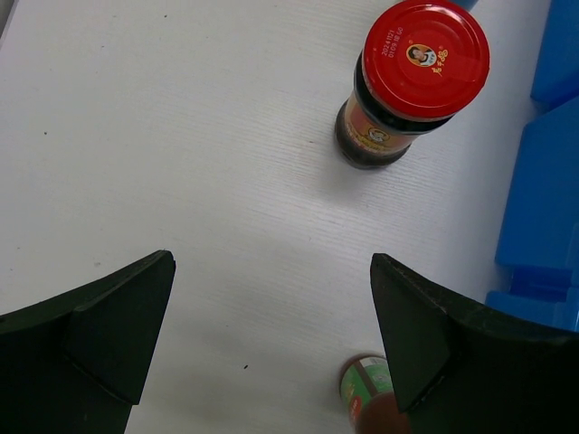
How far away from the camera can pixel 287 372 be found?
11.94 inches

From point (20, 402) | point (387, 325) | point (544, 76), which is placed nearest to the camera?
point (20, 402)

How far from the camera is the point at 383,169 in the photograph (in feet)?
1.033

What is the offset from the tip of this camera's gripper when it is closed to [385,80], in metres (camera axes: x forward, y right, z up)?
(0.034, 0.059, 0.090)

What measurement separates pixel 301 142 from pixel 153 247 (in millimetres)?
161

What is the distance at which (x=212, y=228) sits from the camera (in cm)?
31.3

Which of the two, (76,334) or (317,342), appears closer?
(76,334)

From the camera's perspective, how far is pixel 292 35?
32.5cm

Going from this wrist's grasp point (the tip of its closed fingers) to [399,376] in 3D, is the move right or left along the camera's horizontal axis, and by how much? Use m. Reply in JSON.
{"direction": "right", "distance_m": 0.042}

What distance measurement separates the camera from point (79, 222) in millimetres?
316

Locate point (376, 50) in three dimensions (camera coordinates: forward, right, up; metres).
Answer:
(0.184, 0.049, 0.089)

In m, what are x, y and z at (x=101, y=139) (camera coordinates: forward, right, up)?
(0.321, -0.165, 0.074)

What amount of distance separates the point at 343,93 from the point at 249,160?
0.343ft

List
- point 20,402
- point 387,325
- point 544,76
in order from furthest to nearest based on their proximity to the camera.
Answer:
point 544,76 → point 387,325 → point 20,402

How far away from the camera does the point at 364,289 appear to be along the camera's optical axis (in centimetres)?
30.8

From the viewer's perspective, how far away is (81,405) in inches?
3.40

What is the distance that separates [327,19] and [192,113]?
15.2 cm

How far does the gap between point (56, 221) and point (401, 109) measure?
0.991ft

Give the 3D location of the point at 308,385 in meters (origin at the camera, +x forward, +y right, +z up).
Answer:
(0.302, 0.022, -0.141)

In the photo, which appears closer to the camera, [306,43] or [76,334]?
[76,334]

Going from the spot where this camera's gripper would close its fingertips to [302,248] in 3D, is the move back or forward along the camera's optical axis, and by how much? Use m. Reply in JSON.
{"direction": "forward", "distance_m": 0.162}

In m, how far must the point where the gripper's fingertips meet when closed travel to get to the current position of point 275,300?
0.167

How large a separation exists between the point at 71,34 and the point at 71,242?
0.195m

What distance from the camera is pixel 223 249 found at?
1.024 feet

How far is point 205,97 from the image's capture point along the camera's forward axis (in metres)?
0.322

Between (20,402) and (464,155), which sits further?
(464,155)

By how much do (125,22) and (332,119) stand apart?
0.215m
